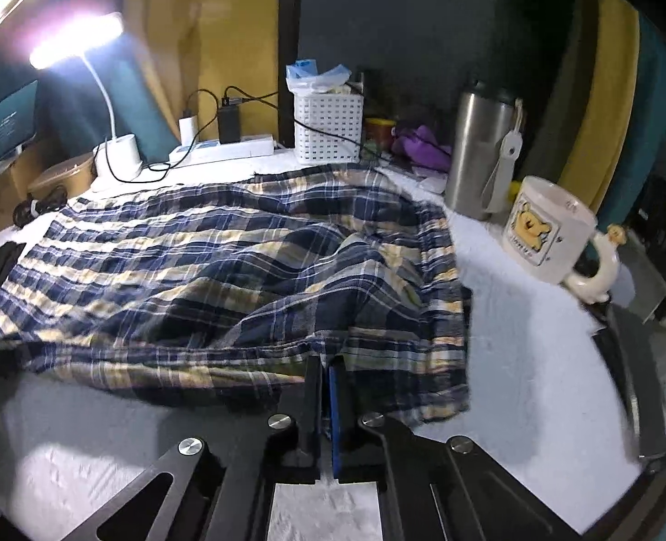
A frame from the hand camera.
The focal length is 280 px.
The Euclidean distance from the surface at (x=116, y=157) to the cream mug at (x=550, y=232) measures 65.8 cm.
The purple cloth at (x=423, y=147) is more remote from the camera than the surface at (x=375, y=365) by 26.0 cm.
The plaid cloth at (x=234, y=278) is at a depth of 15.9 cm.
